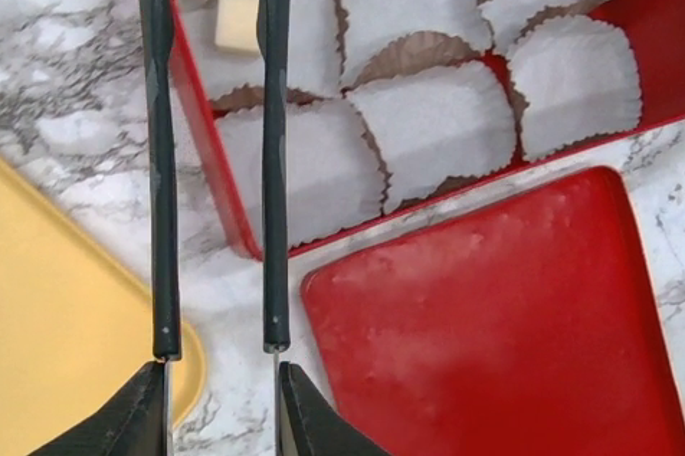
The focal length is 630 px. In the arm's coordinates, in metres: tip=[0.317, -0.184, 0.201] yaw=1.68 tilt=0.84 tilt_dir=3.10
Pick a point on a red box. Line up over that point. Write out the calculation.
Red box: pixel (652, 9)
Spot straight below the gripper: (178, 317)
Gap right in the image ~ 0.243 m
Gap up in the image ~ 0.160 m
Image right, in the arm's axes = (cos(yaw), sin(yaw)) = (cos(1.68), sin(1.68)) = (-0.109, 0.994)
Image up, in the arm's axes = (-sin(yaw), cos(yaw)) = (-0.994, -0.109)
Move = gap right * image right + gap up * image up = 0.243 * (-0.109, 0.994) + 0.160 * (-0.994, -0.109) = (-0.186, 0.224) m
Goal = tip + move = (0.317, -0.184) + (-0.186, 0.224) = (0.131, 0.040) m
Length of the move = sqrt((-0.186)**2 + 0.224**2) = 0.291 m
Lined up before the move (within 0.02 m)? 0.291 >= 0.02, so no
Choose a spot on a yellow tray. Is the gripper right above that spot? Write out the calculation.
Yellow tray: pixel (16, 347)
Spot straight below the gripper: (178, 317)
Gap right in the image ~ -0.082 m
Gap up in the image ~ -0.015 m
Image right, in the arm's axes = (cos(yaw), sin(yaw)) = (cos(1.68), sin(1.68)) = (-0.109, 0.994)
Image up, in the arm's axes = (-sin(yaw), cos(yaw)) = (-0.994, -0.109)
Move = gap right * image right + gap up * image up = -0.082 * (-0.109, 0.994) + (-0.015) * (-0.994, -0.109) = (0.024, -0.080) m
Goal = tip + move = (0.317, -0.184) + (0.024, -0.080) = (0.341, -0.264) m
Length of the move = sqrt(0.024**2 + (-0.080)**2) = 0.084 m
Lined up (within 0.02 m)? 0.084 >= 0.02, so no
